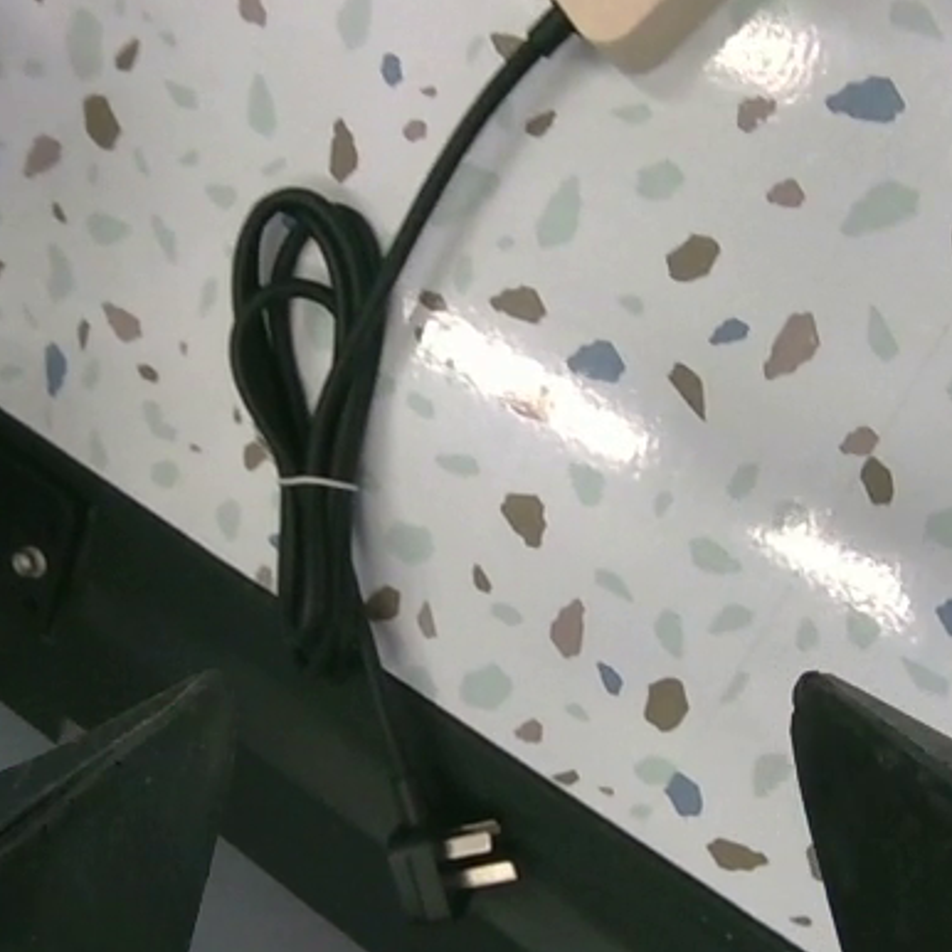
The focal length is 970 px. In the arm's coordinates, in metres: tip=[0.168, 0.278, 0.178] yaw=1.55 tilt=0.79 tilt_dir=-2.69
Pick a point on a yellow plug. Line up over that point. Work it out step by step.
Yellow plug: at (635, 18)
Spot straight below the gripper: (744, 548)
Error right in the image ~ -0.026 m
Error up in the image ~ 0.142 m
Image right, in the arm's axes = (cos(yaw), sin(yaw)) = (cos(1.55), sin(1.55)) = (0.021, 1.000)
Image up, in the arm's axes = (-sin(yaw), cos(yaw)) = (-1.000, 0.021)
Move = error right * image right + error up * image up = -0.026 * (0.021, 1.000) + 0.142 * (-1.000, 0.021) = (-0.143, -0.023) m
Goal = tip + move = (0.168, 0.278) + (-0.143, -0.023) = (0.025, 0.255) m
Length of the move = sqrt((-0.143)**2 + (-0.023)**2) = 0.145 m
Lined up before the move (within 0.02 m)? 0.145 >= 0.02, so no
